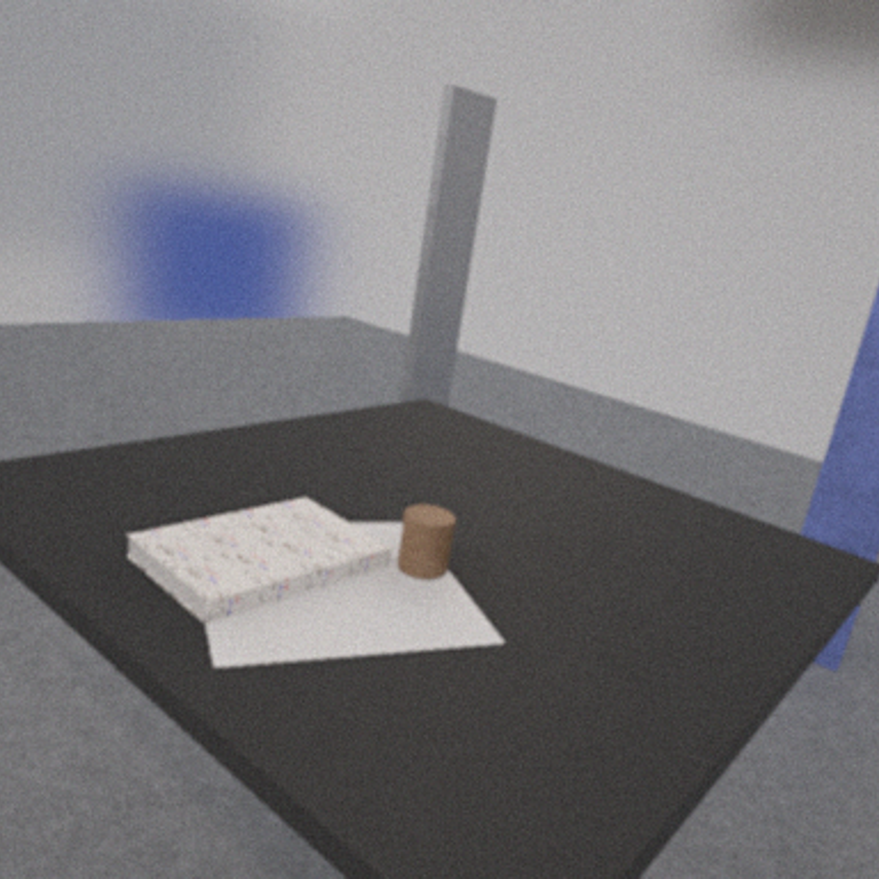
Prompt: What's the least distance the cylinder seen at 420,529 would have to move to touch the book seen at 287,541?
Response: 1 cm.

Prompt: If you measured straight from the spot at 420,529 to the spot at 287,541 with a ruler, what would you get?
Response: 14 cm.

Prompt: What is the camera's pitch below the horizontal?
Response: 17°.

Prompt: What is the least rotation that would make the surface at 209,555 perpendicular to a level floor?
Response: 90°.

